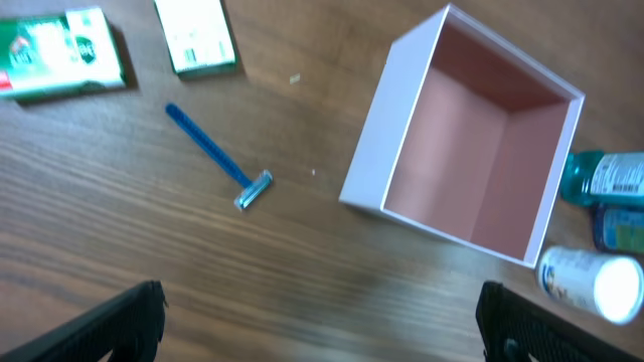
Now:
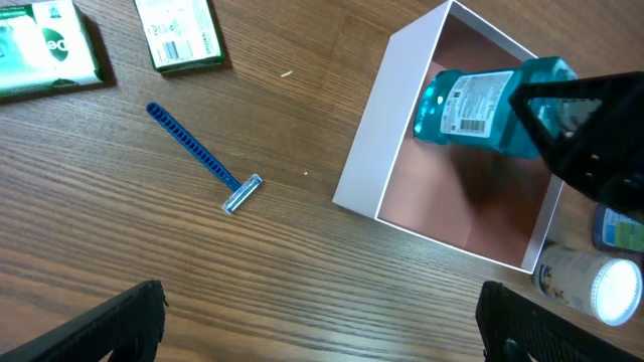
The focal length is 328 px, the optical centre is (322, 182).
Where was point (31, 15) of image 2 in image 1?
[65, 23]
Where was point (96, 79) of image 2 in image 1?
[120, 82]
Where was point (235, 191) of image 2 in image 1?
[247, 188]
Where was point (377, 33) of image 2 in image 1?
[379, 42]
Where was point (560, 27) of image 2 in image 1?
[552, 37]
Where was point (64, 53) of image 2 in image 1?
[92, 58]
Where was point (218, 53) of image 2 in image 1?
[233, 59]
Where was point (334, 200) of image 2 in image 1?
[341, 198]
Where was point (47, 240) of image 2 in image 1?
[69, 233]
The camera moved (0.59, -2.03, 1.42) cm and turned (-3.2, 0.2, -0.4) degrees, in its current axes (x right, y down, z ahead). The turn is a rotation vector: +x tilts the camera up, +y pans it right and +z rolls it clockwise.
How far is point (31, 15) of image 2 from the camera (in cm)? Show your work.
Same point in image 1: (65, 23)
Lens distortion: small
Corrected for the turn = (65, 23) rotated by (3.2, -0.2, 0.4) degrees = (57, -3)
Disparity in x = 57 - 31 = 26 px
Pixels from centre = 57 - 322 = -265 px
Depth = (focal length * move right - pixels from centre * move ahead) / disparity = (328 * 0.59 - (-265) * 1.42) / 26 = (193.52 - (-376.3)) / 26 = 569.82 / 26 = 21.9 cm
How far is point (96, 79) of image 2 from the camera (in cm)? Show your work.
Same point in image 1: (120, 82)
Lens distortion: small
Corrected for the turn = (120, 82) rotated by (3.2, -0.2, 0.4) degrees = (115, 60)
Disparity in x = 115 - 96 = 19 px
Pixels from centre = 115 - 322 = -207 px
Depth = (focal length * move right - pixels from centre * move ahead) / disparity = (328 * 0.59 - (-207) * 1.42) / 19 = (193.52 - (-293.94)) / 19 = 487.46 / 19 = 25.7 cm
